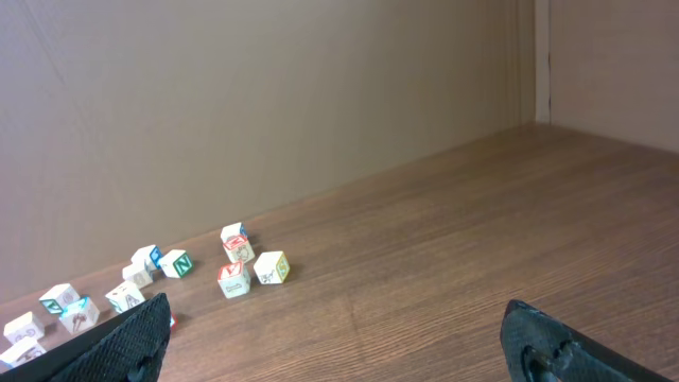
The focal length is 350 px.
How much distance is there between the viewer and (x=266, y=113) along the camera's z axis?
576 millimetres

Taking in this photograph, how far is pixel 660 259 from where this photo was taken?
31.8cm

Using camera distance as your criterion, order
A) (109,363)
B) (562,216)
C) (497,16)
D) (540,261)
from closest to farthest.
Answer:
(109,363), (540,261), (562,216), (497,16)

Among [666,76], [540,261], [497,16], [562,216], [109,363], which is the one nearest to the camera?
[109,363]

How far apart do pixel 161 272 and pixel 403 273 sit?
379 mm

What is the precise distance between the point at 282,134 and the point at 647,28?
1.801 ft

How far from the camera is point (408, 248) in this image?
1.407ft

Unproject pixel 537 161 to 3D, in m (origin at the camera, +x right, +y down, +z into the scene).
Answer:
(0.319, -0.045, 0.542)

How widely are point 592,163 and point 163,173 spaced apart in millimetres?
667

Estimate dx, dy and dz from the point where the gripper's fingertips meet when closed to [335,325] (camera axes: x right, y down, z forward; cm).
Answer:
(0.0, 10.2, 25.4)

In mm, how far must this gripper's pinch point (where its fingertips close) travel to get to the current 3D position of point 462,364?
233

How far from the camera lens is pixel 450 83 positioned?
627 mm

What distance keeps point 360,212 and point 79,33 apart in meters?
0.478

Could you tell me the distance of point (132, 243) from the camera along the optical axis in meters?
0.609

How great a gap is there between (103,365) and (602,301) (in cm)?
36.1

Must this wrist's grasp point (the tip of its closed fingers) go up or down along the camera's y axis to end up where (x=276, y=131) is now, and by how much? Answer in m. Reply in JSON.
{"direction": "up", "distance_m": 0.136}

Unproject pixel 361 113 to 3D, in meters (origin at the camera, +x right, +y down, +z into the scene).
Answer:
(0.045, -0.137, 0.611)

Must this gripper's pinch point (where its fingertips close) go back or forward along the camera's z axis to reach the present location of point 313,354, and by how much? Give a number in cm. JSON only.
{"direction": "forward", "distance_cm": 22.8}

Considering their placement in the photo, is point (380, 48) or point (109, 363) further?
point (380, 48)

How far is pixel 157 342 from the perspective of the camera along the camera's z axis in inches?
3.49

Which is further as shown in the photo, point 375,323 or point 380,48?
point 380,48

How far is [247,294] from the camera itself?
1.418ft

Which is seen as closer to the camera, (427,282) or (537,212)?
(427,282)

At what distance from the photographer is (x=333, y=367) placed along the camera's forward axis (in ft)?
1.001

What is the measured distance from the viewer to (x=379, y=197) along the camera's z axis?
57.0cm

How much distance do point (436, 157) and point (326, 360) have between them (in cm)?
45.3

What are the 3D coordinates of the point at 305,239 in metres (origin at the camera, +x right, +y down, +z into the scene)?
(-0.047, 0.073, 0.516)
